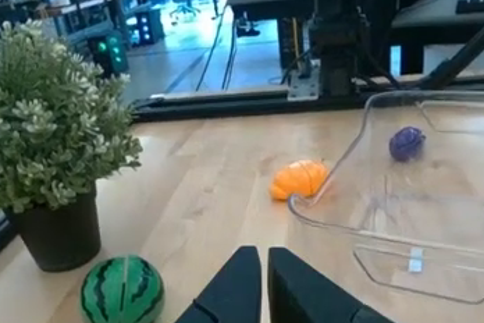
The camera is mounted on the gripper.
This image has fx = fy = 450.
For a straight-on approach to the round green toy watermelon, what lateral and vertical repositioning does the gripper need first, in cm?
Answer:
Left: 8 centimetres / down: 12 centimetres
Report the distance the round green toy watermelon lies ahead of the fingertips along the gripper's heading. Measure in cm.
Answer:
Approximately 17 centimetres
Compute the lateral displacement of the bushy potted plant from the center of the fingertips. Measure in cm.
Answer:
Left: 17 centimetres
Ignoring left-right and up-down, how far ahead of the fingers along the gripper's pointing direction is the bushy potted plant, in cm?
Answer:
Approximately 24 centimetres
